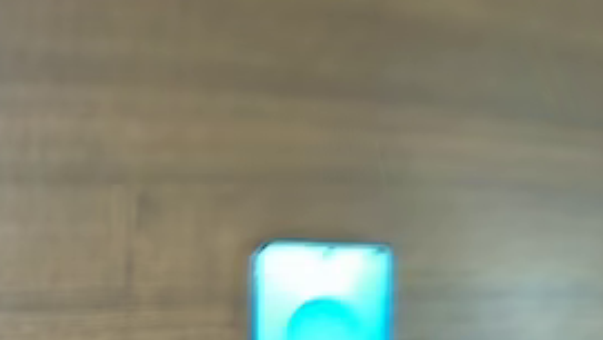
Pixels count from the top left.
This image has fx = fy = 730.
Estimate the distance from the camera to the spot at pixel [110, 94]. around 12.7 in
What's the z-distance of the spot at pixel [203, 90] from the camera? around 13.3 in
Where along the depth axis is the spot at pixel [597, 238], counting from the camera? around 16.3 in
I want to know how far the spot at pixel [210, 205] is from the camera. around 13.2 in
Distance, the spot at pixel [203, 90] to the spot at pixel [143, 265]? around 3.3 in
